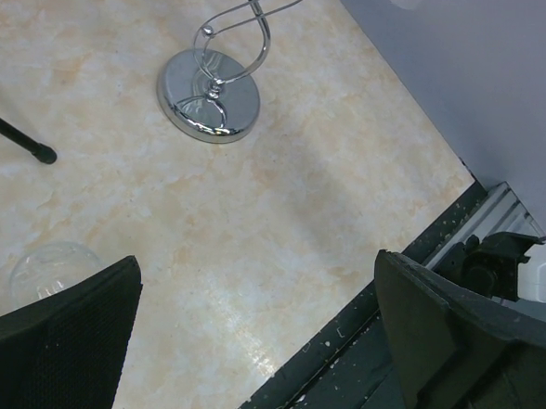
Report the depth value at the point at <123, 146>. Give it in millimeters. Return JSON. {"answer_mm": 492}
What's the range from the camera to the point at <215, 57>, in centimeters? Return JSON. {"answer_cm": 58.3}
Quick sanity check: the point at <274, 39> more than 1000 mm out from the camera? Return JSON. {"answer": false}
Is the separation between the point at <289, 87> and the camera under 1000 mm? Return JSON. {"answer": true}
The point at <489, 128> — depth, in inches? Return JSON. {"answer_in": 30.5}
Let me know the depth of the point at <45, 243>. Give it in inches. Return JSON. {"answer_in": 16.3}
